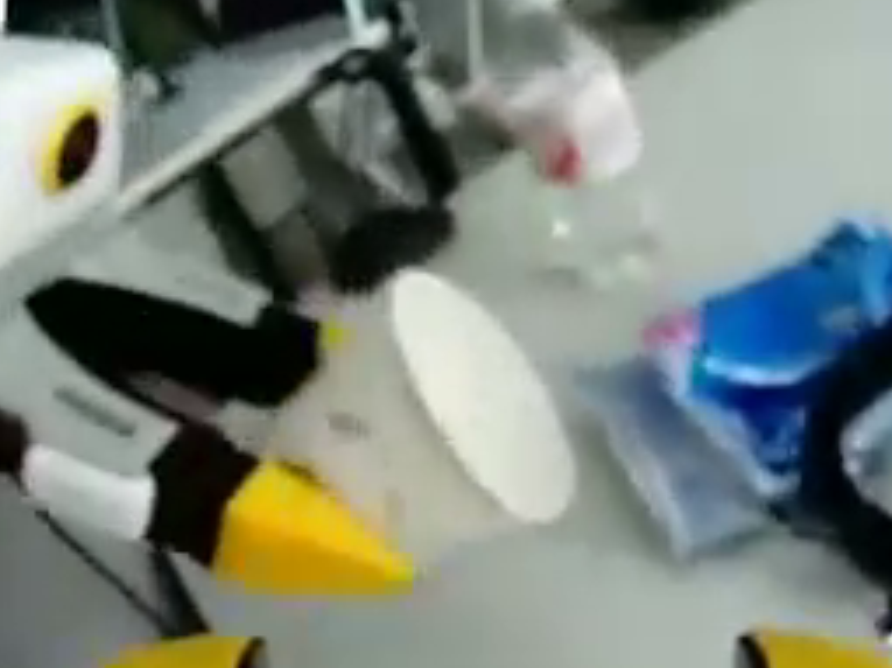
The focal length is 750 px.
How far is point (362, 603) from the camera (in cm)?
28.1
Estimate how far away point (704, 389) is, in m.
0.259
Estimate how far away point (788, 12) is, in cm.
71.3
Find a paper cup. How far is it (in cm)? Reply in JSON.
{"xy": [428, 417], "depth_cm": 16.2}
